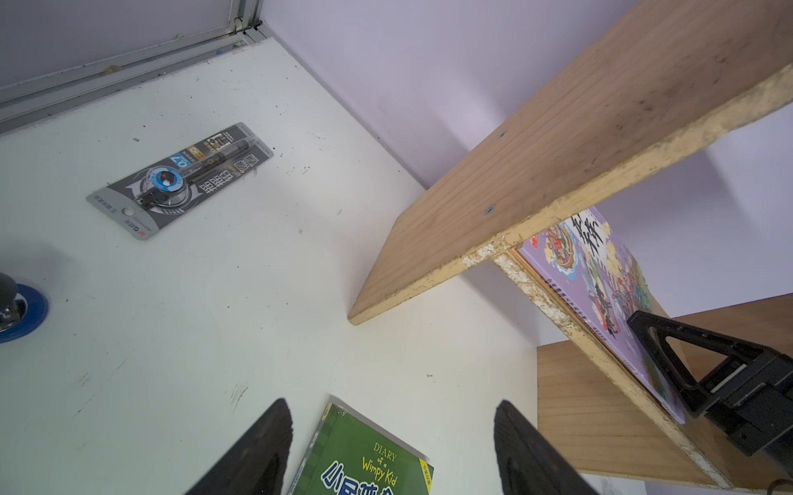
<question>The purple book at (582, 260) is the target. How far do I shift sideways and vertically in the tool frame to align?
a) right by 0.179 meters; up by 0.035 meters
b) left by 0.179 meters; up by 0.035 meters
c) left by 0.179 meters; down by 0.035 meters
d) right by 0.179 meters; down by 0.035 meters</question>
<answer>d)</answer>
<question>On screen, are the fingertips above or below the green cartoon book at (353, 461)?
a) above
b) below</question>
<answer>a)</answer>
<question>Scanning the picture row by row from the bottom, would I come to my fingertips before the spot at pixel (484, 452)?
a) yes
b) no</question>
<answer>b)</answer>
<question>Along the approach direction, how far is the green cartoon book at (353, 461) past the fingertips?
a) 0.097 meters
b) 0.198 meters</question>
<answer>a)</answer>
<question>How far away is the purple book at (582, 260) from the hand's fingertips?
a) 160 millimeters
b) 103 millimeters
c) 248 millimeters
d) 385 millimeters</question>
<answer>c)</answer>
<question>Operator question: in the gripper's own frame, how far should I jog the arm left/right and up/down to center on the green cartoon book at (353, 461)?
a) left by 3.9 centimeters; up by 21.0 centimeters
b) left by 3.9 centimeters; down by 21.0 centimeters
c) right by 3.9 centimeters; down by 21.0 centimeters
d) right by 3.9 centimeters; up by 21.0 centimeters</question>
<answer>b)</answer>
